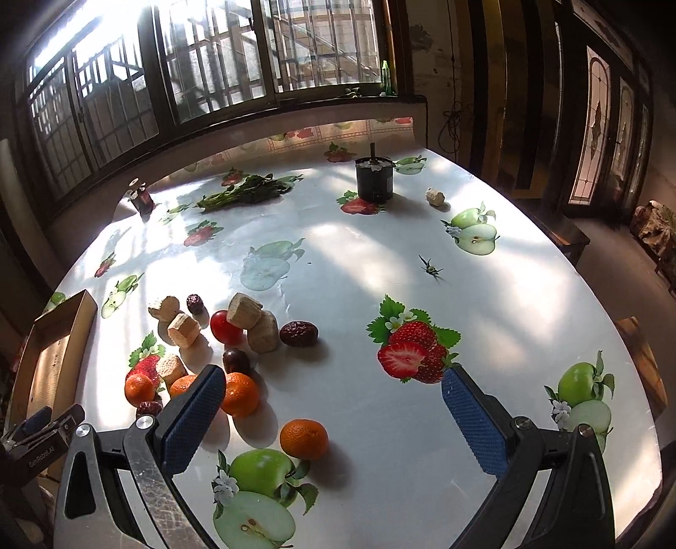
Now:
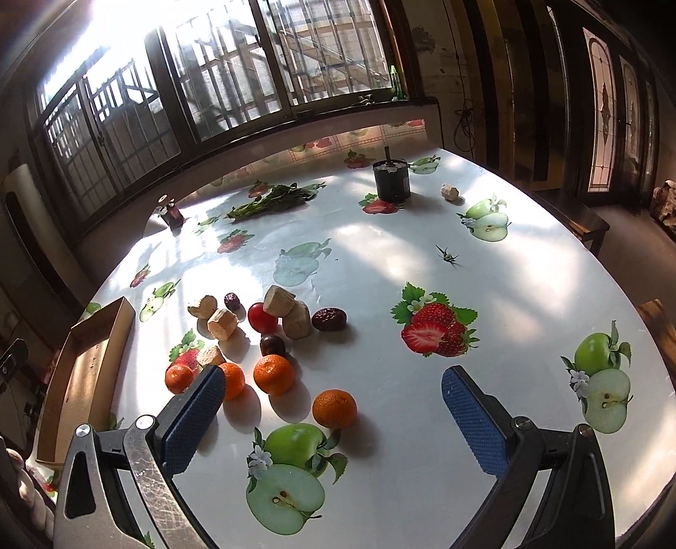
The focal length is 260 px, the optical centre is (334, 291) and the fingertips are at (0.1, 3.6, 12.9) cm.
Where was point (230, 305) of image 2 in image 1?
[193, 308]
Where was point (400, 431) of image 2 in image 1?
[374, 463]
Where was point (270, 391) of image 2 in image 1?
[234, 413]
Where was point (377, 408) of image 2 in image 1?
[350, 437]
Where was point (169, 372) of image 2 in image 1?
[128, 382]
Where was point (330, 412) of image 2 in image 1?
[300, 446]
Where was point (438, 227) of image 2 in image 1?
[420, 234]
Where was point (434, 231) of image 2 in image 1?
[417, 238]
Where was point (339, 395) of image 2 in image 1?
[309, 427]
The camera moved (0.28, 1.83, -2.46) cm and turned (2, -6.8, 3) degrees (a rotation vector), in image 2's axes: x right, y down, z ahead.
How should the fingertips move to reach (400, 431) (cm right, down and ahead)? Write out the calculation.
Match in image 1: (374, 463)
Lens distortion: too large to triangulate
Depth by eye ~ 16.0 cm
Right of the camera ~ 4.7 cm
Down from the camera ~ 9.9 cm
Offset = (right, down, depth) - fingertips = (4.7, 9.9, 16.0) - (0.1, 3.6, 12.9) = (4.6, 6.3, 3.1) cm
Between the fingers? no
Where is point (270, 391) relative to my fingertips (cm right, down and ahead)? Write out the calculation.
Match in image 1: (234, 413)
Lens distortion: too large to triangulate
Depth by eye ~ 19.4 cm
Right of the camera ~ -5.1 cm
Down from the camera ~ 8.1 cm
Offset = (right, down, depth) - fingertips = (-5.1, 8.1, 19.4) - (0.1, 3.6, 12.9) = (-5.2, 4.5, 6.5) cm
Between the fingers? no
